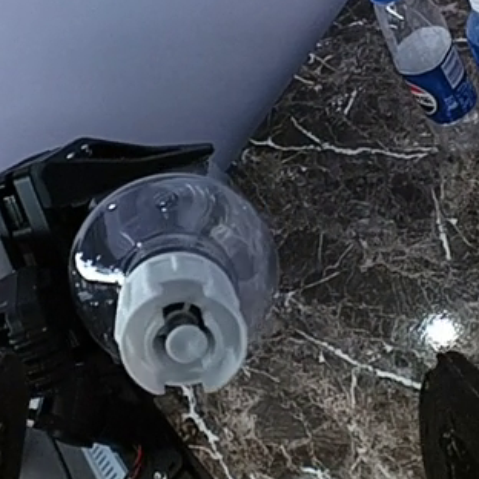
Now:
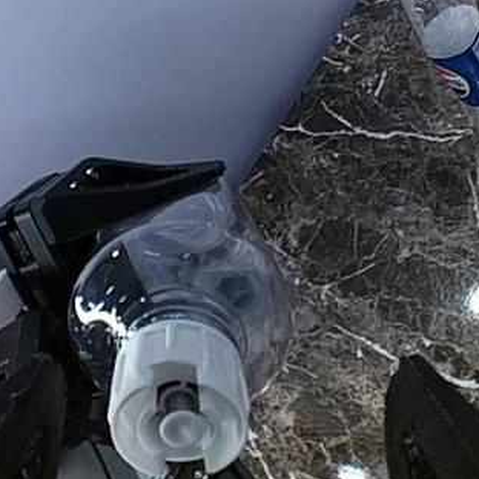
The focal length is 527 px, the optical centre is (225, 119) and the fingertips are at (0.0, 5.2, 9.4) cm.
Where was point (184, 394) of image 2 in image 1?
[187, 318]
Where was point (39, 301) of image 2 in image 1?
[28, 264]
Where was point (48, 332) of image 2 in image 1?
[43, 283]
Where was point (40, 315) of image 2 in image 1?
[35, 270]
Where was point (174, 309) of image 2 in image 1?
[175, 247]
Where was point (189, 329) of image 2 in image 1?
[193, 260]
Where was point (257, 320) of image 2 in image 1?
[248, 270]
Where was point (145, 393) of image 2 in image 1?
[155, 306]
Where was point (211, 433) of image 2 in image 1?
[212, 352]
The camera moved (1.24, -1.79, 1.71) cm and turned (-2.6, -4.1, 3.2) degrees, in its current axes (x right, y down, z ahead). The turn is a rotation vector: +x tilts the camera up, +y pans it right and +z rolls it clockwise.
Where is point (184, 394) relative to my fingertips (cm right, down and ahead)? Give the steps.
Match in image 1: (187, 318)
Lens distortion: too large to triangulate
Depth ≈ 10.2 cm
Right of the camera ≈ -0.9 cm
Down from the camera ≈ 5.9 cm
From the fingertips = (right, down, depth) − fingertips = (-0.9, 5.9, 10.2) − (0.0, 5.2, 9.4) = (-0.9, 0.7, 0.8) cm
Between the fingers? yes
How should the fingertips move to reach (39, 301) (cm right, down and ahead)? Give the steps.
Match in image 1: (28, 264)
Lens distortion: large, but it has little effect on this depth
Without the rotation = (28, 264) rotated by (2.6, 4.1, -3.2) degrees = (79, 245)
Shift in y = 245 − 301 = -56 px
Pixels from centre = 245 − 119 = 126 px
Depth = (focal length × move down − pixels from centre × move ahead) ÷ shift = (527 × (-1.79) − 126 × 1.71) ÷ (-56) = (-943.33 − 215.46) ÷ (-56) = -1158.79 ÷ (-56) = 20.7 cm
Right of the camera ≈ -8.0 cm
Down from the camera ≈ 7.8 cm
From the fingertips = (right, down, depth) − fingertips = (-8.0, 7.8, 20.7) − (0.0, 5.2, 9.4) = (-8.0, 2.6, 11.3) cm
Between the fingers? no
